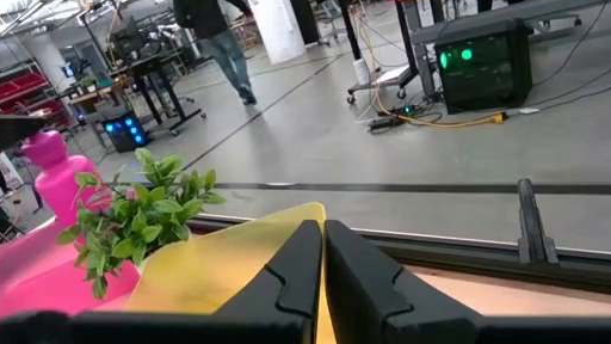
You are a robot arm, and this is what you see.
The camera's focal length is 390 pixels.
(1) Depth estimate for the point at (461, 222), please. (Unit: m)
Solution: The camera is 1.80 m from the point at (461, 222).
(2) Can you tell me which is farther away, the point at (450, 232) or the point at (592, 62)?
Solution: The point at (592, 62), by depth.
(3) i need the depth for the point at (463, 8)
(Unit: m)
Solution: It's 3.17 m away.
